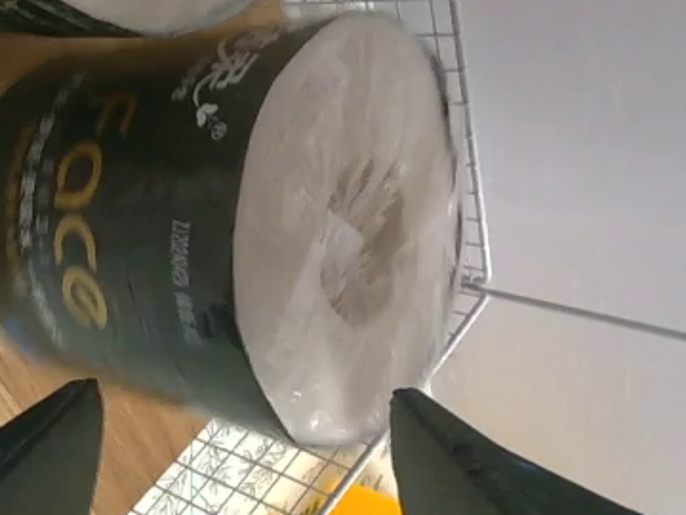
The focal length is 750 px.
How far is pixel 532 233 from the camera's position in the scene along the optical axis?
40.5 cm

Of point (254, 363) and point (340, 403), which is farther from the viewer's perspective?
point (340, 403)

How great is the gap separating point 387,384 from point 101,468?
0.406ft

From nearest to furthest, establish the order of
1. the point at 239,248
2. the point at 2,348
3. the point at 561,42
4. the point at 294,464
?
1. the point at 239,248
2. the point at 2,348
3. the point at 561,42
4. the point at 294,464

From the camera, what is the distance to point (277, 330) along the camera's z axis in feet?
0.519

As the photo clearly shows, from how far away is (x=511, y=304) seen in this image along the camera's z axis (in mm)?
439

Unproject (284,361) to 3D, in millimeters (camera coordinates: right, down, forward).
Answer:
(-13, 23, 162)

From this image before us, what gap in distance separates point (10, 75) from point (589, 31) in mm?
236

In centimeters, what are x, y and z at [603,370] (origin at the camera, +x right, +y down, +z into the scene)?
(14.3, 6.4, 43.1)

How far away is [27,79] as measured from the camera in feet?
0.638

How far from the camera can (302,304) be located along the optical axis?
163 millimetres

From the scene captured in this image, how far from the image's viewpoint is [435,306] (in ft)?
0.687

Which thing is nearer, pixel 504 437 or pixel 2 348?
pixel 2 348

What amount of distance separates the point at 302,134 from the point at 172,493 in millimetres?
211

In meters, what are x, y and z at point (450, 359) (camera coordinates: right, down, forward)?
(0.069, 0.067, 0.495)

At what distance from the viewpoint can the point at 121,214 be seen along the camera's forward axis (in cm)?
15.6

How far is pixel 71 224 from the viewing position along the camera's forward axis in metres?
0.163

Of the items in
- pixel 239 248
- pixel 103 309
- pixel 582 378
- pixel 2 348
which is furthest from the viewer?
pixel 582 378

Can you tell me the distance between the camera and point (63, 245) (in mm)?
165

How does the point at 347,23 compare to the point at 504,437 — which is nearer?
the point at 347,23

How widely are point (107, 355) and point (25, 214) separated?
0.039 metres

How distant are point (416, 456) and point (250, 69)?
0.264 ft

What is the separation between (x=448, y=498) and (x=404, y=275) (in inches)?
3.59
